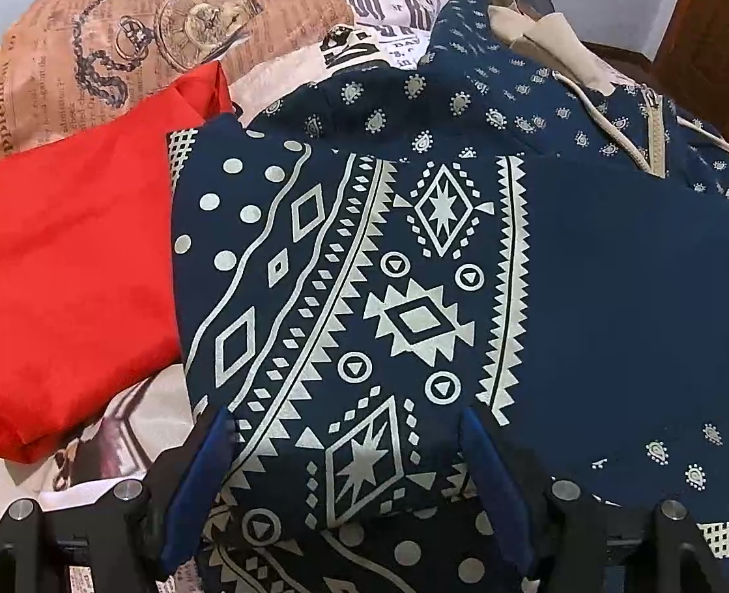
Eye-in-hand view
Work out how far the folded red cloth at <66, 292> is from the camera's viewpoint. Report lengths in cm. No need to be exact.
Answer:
17 cm
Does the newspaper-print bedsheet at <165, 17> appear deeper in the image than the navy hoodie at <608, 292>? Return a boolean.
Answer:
True
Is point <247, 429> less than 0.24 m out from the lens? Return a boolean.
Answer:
True
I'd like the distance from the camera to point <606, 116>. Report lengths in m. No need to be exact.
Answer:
0.19 m
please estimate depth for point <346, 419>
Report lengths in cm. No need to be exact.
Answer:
12 cm
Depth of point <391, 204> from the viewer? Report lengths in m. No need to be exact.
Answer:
0.17 m
